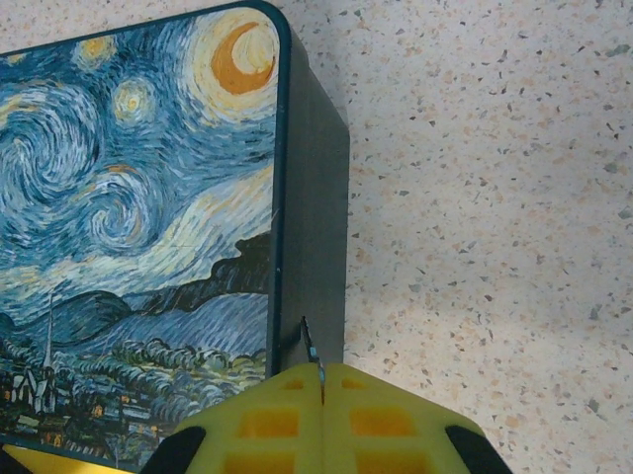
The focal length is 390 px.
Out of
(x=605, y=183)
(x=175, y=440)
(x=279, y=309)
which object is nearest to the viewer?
(x=175, y=440)

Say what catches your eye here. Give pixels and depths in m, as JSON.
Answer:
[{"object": "key", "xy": [308, 344], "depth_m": 0.101}]

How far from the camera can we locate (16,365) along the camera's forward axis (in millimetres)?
118

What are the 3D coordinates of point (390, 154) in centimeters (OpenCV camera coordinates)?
(3.1, -3.7, 16.4)

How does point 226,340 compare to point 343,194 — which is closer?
point 226,340

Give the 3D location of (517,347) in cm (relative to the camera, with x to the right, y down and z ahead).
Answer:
(7.4, 3.9, 14.2)

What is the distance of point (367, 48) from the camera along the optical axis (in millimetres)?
172

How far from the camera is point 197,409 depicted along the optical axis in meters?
0.097

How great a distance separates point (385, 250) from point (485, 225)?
40mm

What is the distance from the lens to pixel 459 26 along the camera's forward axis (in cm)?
16.0

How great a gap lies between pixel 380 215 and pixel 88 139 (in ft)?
0.355

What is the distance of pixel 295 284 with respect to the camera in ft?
0.330

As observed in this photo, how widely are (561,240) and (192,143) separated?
13.1 centimetres

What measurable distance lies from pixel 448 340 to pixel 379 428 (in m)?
0.086

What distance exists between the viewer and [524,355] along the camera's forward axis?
0.141 m

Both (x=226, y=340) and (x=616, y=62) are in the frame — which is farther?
(x=616, y=62)

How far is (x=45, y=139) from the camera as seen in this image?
12.2cm

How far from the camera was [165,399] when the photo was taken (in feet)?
0.327
